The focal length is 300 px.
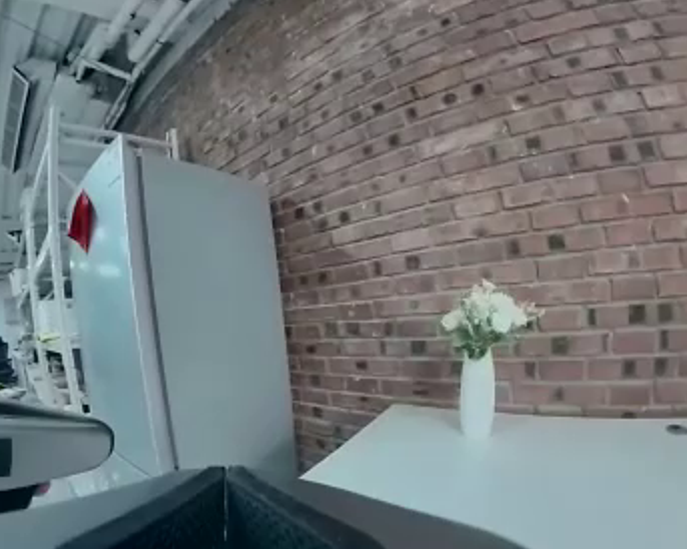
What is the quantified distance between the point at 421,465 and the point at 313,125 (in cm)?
102.9

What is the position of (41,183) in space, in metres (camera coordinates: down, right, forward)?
(-0.538, -1.407, 1.000)

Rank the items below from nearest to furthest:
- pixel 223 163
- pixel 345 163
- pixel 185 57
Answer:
pixel 345 163 → pixel 223 163 → pixel 185 57

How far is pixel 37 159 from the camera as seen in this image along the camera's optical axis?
168.3cm

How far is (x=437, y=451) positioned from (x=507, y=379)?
297 mm

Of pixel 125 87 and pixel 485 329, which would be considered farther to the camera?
pixel 125 87

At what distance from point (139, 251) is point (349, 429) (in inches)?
33.42

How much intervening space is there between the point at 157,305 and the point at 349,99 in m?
0.860

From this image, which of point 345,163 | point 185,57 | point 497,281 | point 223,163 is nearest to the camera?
point 497,281

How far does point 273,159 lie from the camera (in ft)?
3.672

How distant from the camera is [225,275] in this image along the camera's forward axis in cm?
80.4

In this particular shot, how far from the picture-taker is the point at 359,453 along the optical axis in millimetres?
595

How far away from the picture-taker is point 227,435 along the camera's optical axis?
2.340 ft

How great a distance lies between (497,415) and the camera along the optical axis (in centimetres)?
74.5

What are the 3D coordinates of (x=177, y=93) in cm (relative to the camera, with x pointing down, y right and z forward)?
(-106.5, -83.5, 144.3)

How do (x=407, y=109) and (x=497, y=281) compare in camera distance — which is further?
(x=407, y=109)

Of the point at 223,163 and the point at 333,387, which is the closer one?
the point at 333,387

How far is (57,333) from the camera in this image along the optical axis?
96.9 centimetres

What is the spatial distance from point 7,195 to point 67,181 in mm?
3406

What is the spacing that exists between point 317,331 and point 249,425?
0.388 metres

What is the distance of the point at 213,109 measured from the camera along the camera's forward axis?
129.0 centimetres

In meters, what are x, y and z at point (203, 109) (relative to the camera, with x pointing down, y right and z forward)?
(-0.839, -0.619, 1.322)

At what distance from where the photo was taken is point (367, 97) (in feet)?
3.093
